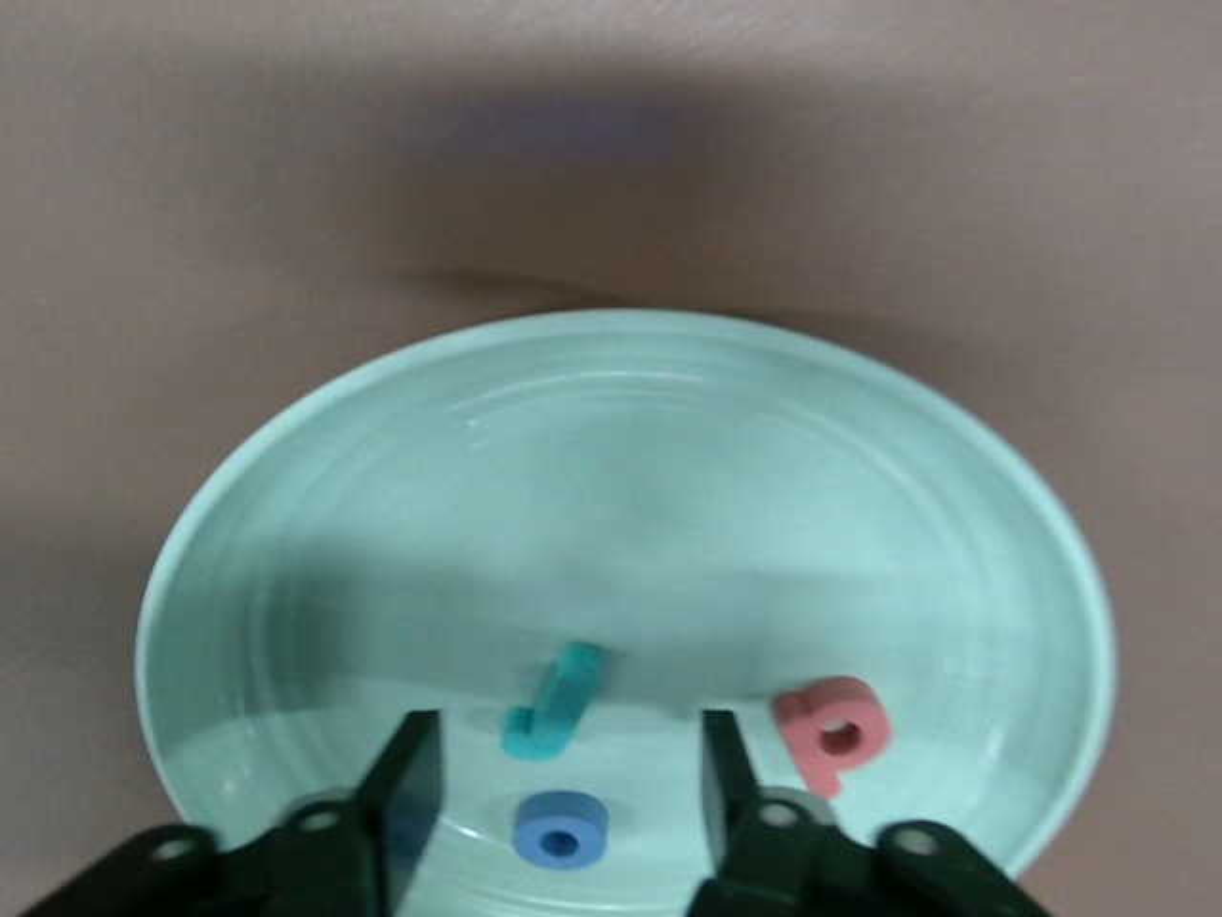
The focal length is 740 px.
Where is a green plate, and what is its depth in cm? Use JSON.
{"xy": [631, 421], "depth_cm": 13.5}
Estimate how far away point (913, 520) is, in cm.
14.5
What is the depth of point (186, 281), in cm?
12.9
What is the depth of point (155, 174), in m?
0.121
